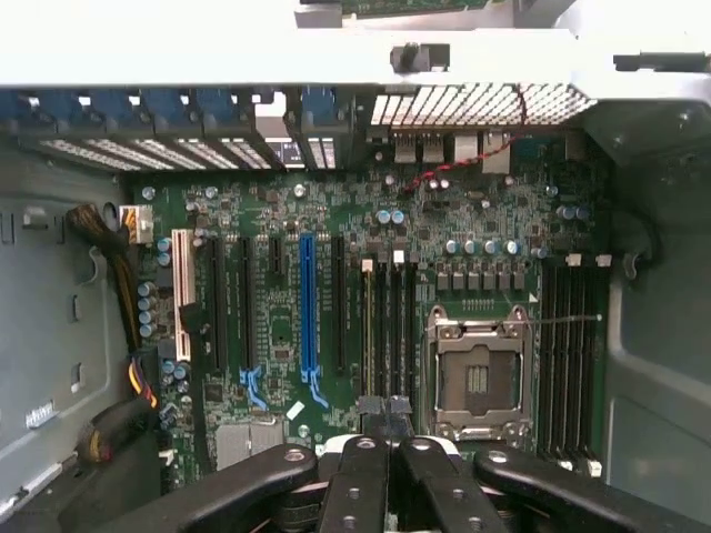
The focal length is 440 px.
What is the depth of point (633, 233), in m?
0.28
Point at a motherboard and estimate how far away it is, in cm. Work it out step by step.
Pixel: (436, 302)
Edges: (142, 328), (599, 293)
Apparent size = √((599 - 142)² + (328 - 293)²) = 458 px
Physical size ≈ 31.2 cm
Distance = focal length · physical size / apparent size = 440 · 31.2 / 458 = 30.0 cm
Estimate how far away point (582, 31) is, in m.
0.30
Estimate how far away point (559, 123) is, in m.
0.26
